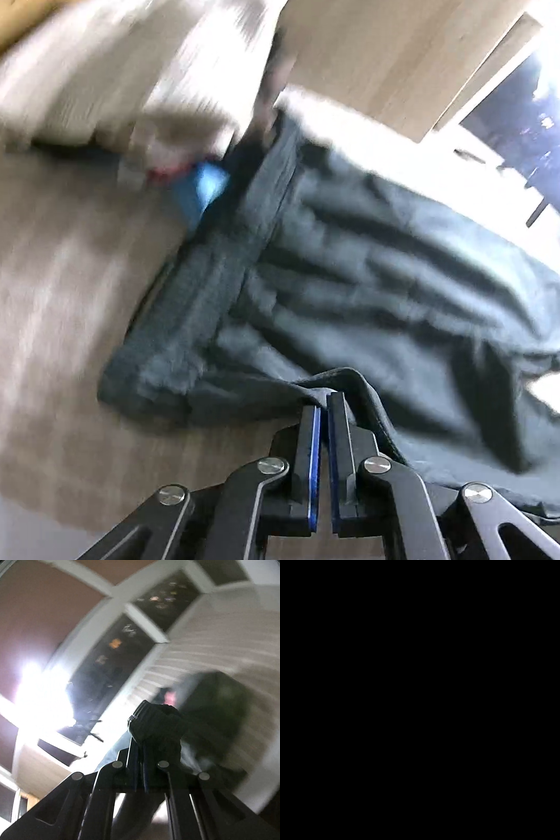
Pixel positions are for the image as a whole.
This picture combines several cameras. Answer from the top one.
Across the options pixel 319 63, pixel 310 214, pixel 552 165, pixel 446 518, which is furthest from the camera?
pixel 552 165

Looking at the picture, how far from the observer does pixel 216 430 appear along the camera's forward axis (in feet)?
0.552

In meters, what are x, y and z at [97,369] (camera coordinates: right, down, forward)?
(-0.110, 0.048, 0.163)

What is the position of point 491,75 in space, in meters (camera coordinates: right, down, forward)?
(0.298, -0.326, 0.335)

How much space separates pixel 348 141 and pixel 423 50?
6.64 inches

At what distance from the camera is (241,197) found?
0.714 ft

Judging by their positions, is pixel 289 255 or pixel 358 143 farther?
pixel 358 143

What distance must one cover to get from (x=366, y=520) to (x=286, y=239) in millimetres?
194

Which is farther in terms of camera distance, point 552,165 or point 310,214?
point 552,165

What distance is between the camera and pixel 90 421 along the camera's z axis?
14.8cm

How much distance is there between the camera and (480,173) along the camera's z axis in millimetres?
463

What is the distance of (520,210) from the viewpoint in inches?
18.64

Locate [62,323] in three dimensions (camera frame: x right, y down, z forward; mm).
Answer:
(-137, 22, 167)

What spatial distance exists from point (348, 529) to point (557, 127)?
715 mm

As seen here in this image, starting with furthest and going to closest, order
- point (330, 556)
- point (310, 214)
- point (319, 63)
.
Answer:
1. point (319, 63)
2. point (310, 214)
3. point (330, 556)

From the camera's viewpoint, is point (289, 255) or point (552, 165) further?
point (552, 165)

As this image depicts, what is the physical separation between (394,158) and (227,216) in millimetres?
257

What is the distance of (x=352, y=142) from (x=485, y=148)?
14.63 inches

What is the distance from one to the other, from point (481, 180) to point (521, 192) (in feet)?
0.615

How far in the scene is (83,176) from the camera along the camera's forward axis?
0.702ft

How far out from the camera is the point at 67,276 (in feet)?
0.591

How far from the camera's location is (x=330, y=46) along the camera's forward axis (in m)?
0.321

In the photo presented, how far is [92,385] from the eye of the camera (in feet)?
0.518
